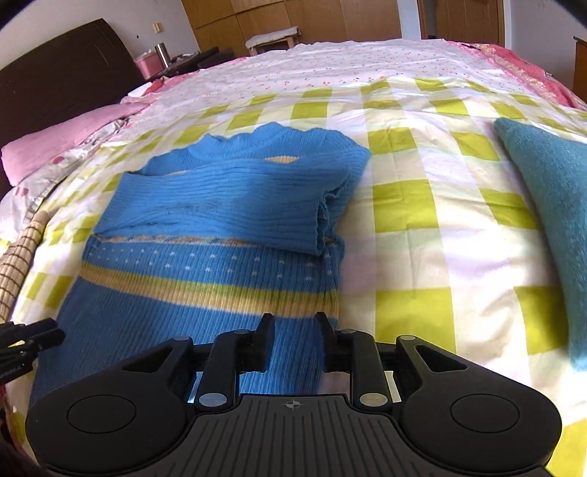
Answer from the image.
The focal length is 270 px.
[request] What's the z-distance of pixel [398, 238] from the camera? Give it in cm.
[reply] About 21.3 centimeters.
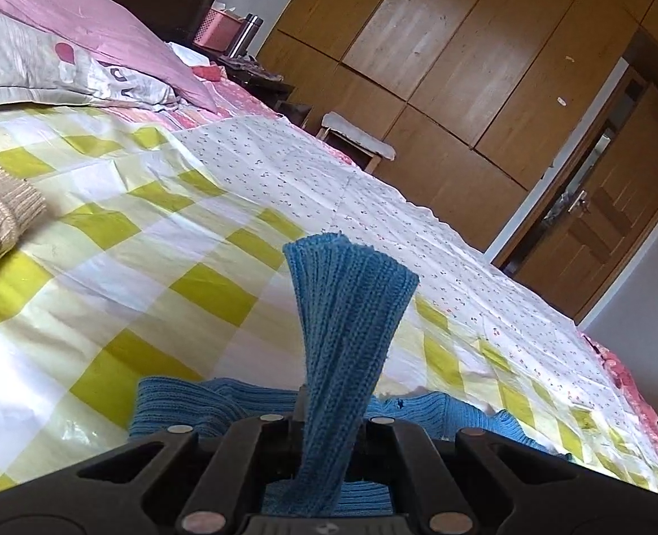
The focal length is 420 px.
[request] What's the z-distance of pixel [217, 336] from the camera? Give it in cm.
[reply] About 26.1 centimeters.
